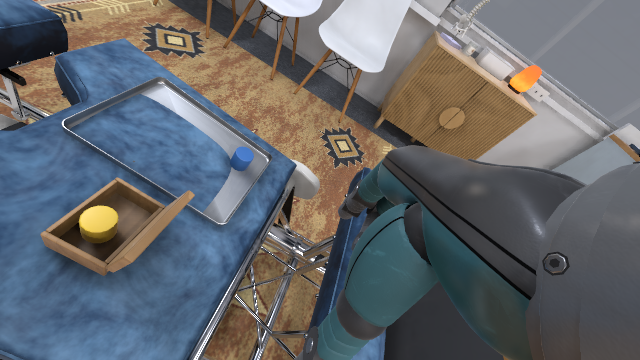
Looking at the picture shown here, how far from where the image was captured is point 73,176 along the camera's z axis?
1.254 ft

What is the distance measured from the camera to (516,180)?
6.2 centimetres

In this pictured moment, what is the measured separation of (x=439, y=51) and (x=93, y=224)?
6.087 ft

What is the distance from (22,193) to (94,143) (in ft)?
0.379

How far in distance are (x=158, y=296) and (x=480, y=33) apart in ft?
7.595

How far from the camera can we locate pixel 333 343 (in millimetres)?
108

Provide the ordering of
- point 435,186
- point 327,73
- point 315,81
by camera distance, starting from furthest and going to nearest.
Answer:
point 327,73, point 315,81, point 435,186

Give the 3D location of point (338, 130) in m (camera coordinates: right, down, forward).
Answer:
(0.130, -0.349, 1.799)

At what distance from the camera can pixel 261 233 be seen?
24.06 inches

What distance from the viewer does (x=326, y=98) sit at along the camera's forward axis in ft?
6.589

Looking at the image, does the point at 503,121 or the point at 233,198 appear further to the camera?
the point at 503,121

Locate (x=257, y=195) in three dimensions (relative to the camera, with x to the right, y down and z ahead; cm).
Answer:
(-13.7, 3.4, 55.8)

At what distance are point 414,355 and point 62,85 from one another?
91.0 centimetres

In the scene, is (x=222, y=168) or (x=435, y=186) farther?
(x=222, y=168)

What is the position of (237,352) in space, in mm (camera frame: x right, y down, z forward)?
(-252, 527, 780)

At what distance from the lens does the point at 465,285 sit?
61 millimetres

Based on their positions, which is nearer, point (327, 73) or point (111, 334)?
point (111, 334)

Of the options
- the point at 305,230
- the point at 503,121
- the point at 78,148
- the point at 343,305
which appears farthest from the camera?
the point at 503,121

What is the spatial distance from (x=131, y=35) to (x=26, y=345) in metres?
1.651

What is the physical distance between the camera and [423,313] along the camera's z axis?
0.609m

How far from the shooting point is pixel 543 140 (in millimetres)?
2153

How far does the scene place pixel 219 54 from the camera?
1.686 metres

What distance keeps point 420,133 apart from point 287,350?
1.787 meters
